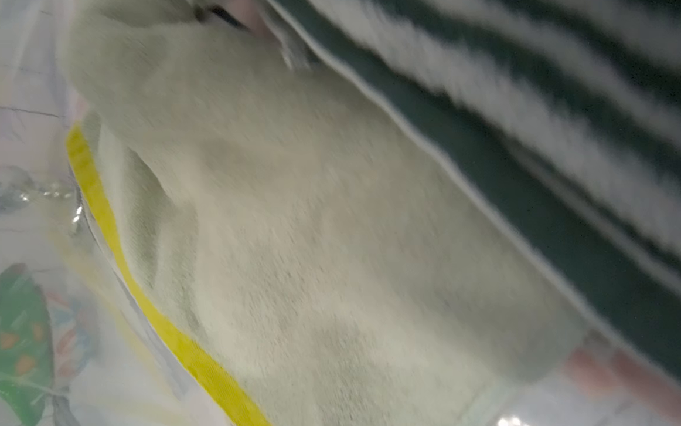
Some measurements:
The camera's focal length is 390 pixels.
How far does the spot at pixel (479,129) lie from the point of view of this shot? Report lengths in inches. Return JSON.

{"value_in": 4.7}

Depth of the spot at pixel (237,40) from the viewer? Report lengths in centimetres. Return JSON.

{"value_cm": 16.0}

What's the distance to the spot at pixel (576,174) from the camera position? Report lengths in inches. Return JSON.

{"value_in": 4.4}

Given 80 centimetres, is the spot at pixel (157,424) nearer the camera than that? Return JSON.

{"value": true}

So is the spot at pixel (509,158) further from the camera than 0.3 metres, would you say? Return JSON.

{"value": false}

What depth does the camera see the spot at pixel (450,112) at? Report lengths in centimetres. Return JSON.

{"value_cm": 11.9}

